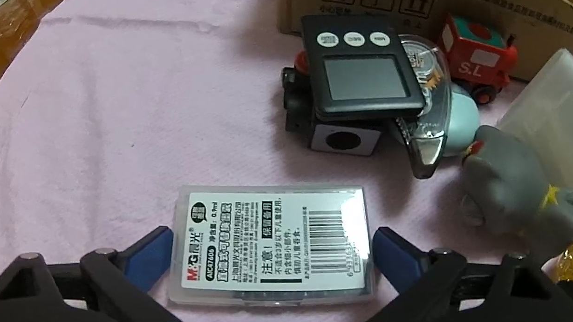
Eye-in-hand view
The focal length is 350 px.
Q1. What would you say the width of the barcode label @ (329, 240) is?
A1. 1.7cm

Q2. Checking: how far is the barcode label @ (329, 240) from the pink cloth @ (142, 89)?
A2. 14.5cm

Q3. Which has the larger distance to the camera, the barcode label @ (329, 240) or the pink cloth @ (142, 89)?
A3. the pink cloth

